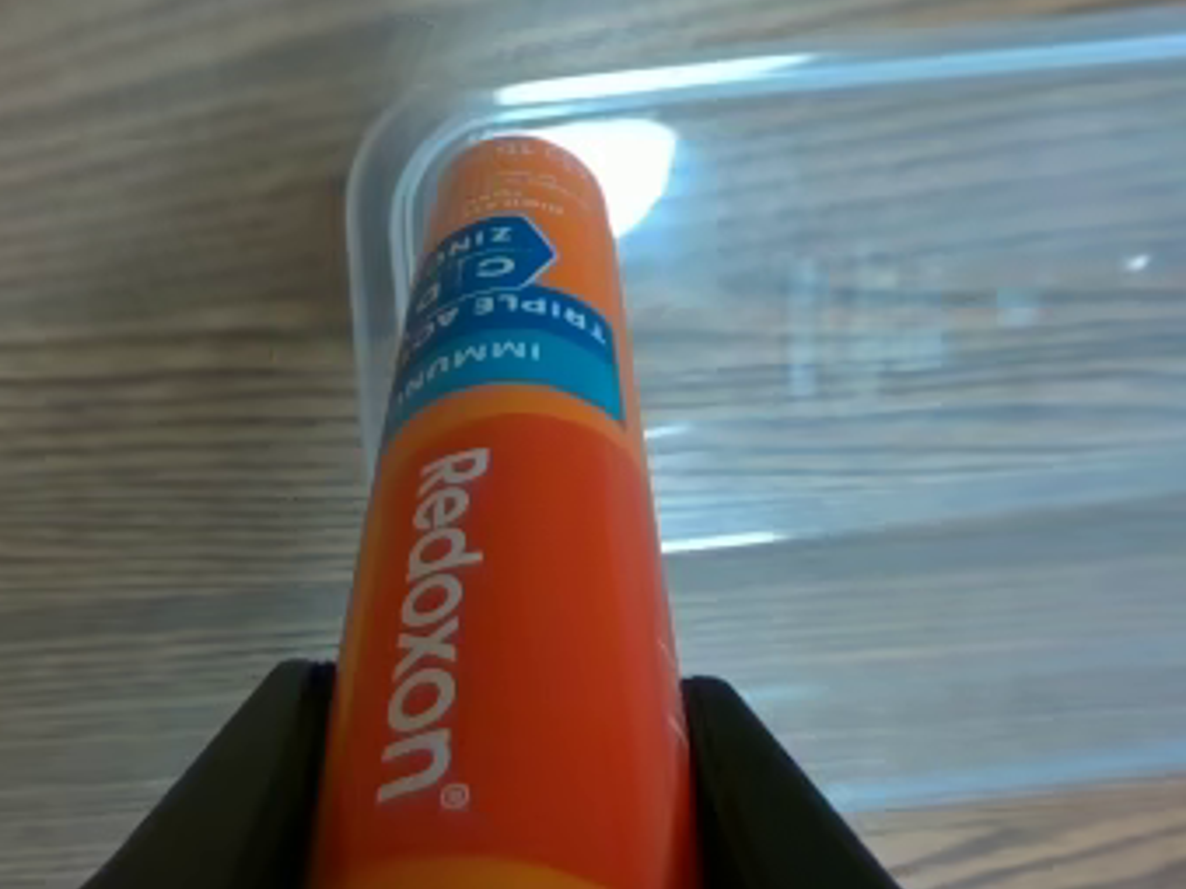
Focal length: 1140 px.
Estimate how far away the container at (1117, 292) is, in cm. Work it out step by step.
Actual size ≈ 20.9 cm
Edges: (970, 29), (1043, 785)
Size in pixels = √((1043 − 970)² + (785 − 29)²) = 760 px
Depth = focal length × actual size / size in pixels = 1140 × 20.9 / 760 = 31.4 cm
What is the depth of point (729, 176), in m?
0.28
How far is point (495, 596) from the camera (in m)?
0.08
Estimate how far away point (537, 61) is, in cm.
26.9
